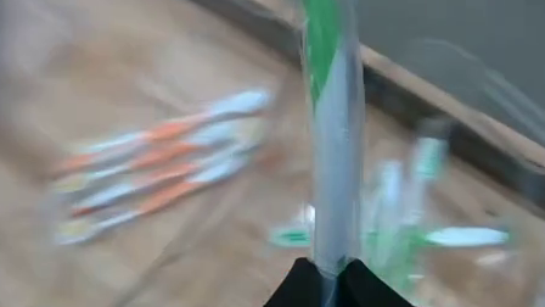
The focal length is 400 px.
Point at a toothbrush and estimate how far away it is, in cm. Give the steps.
Location: (240, 106)
Edges: (59, 165), (268, 97)
Size in the image = √((268 − 59)² + (165 − 97)²) = 220 px
Physical size ≈ 19.5 cm
Distance from the camera = focal length × physical size ÷ size in the image = 400 × 19.5 ÷ 220 = 35.5 cm
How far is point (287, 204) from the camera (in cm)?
32.6
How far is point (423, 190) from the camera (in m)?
0.289
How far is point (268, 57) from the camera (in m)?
0.353
